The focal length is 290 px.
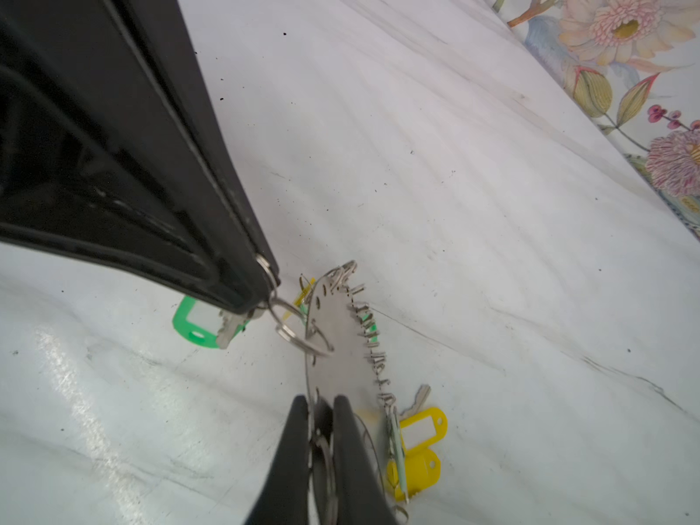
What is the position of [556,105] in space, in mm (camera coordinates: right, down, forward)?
(274, -198, 420)

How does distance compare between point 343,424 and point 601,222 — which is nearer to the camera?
point 343,424

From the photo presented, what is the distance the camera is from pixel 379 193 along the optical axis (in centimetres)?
29.1

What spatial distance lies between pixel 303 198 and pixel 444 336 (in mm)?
170

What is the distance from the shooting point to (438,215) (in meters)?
0.31

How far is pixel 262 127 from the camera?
0.27m

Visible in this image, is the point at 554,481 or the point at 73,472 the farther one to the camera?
the point at 554,481

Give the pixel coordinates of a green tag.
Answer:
(200, 325)

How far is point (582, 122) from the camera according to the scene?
0.43m

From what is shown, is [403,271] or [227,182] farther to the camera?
[403,271]

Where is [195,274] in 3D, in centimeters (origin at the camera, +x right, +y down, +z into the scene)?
(-4.1, 0.3, 7.4)

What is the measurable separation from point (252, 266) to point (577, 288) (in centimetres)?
37.3

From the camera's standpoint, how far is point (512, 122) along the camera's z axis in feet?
1.26

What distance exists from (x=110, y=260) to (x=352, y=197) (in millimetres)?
227

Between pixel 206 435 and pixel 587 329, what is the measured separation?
36.1 centimetres

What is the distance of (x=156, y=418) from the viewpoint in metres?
0.19

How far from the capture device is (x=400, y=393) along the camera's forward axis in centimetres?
24.5

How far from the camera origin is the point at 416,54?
364mm
